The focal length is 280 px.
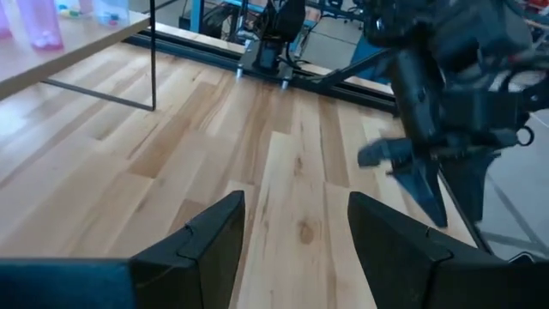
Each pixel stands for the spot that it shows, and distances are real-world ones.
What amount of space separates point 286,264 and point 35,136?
1.154ft

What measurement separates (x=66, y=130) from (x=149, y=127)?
0.341ft

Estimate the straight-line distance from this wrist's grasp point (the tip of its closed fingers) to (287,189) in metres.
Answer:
0.278

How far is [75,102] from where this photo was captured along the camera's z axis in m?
0.419

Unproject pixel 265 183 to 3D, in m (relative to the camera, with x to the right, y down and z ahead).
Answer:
(-0.015, 0.037, 0.385)

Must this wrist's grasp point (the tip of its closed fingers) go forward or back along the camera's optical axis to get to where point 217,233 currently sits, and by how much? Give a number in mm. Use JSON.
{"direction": "back", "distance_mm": 40}

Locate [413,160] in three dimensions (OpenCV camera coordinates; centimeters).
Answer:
(14.7, 0.4, 29.6)

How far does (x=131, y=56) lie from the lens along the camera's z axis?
1.888 feet

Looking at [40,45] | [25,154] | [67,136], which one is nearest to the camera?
[40,45]

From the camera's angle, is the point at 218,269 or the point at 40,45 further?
the point at 40,45

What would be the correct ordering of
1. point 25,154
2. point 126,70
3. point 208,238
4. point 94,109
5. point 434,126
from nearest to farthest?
point 208,238 < point 434,126 < point 25,154 < point 94,109 < point 126,70

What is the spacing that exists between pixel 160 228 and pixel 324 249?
18.5cm

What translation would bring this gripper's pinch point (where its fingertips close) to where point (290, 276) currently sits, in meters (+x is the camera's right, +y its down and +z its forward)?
(0.005, 0.107, 0.181)

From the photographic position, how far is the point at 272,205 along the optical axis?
357 mm

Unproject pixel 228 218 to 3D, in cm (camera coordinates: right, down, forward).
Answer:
(-1.4, 1.8, 7.9)

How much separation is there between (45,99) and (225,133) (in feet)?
0.881

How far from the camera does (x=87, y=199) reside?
30.1 cm

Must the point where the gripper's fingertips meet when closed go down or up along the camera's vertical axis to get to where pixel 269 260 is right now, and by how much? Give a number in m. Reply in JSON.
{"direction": "down", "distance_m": 0.093}

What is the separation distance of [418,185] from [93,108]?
0.458 meters

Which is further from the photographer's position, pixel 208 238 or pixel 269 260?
pixel 269 260

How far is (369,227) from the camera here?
0.088 metres

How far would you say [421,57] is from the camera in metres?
0.308

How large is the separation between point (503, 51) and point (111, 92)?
53.3 cm

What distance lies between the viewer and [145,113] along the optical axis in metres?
0.440

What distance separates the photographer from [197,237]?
6.7cm

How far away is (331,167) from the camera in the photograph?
1.458 feet

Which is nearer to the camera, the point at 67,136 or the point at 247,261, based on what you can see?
the point at 247,261
